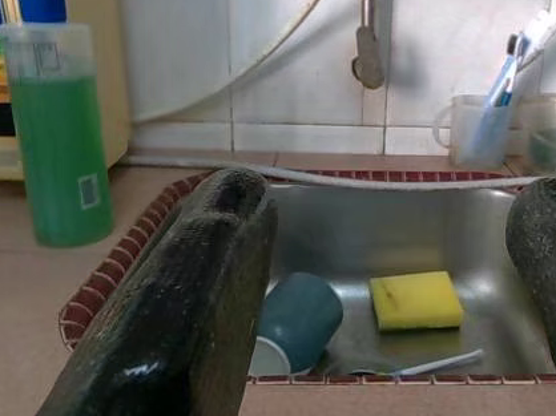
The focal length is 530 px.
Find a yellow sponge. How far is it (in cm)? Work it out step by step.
Pixel: (413, 301)
Edge pixels: (374, 305), (456, 298)
Size in pixels = sqrt((456 - 374)^2 + (305 - 298)^2) = 82 px
Actual size: about 9.3 cm
Distance = focal length * actual size / size in pixels = 530 * 9.3 / 82 = 60.1 cm
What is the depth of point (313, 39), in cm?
63.5
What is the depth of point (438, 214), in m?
0.610
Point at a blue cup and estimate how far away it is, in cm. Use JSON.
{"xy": [303, 310], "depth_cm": 50.8}
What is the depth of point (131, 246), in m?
0.438
